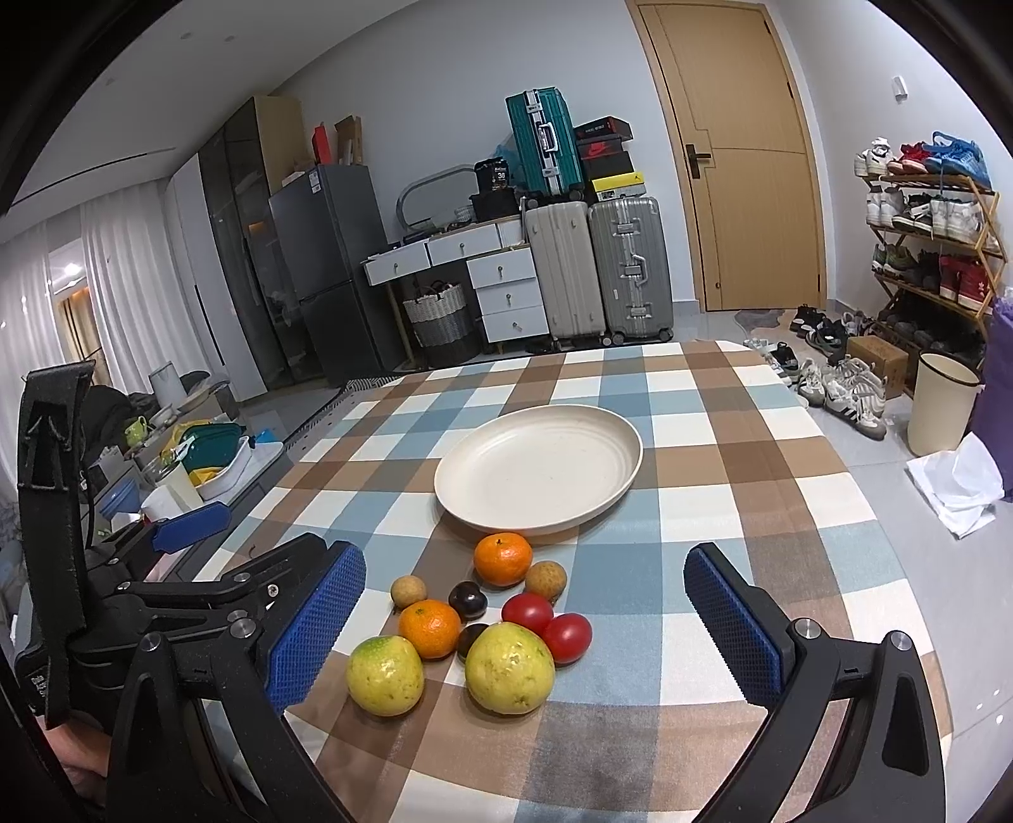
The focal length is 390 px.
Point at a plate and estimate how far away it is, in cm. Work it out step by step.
Pixel: (539, 470)
Edges: (435, 492), (642, 449)
Apparent size = √((642 - 435)² + (492 - 449)²) = 211 px
Actual size ≈ 19.4 cm
Distance = focal length · actual size / apparent size = 390 · 19.4 / 211 = 35.9 cm
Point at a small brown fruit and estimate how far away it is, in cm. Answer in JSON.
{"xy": [546, 578], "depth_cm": 23.9}
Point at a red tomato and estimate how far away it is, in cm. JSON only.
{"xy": [568, 635], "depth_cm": 19.7}
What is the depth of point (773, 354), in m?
1.263
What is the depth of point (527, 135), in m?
1.547
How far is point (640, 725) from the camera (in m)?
0.160
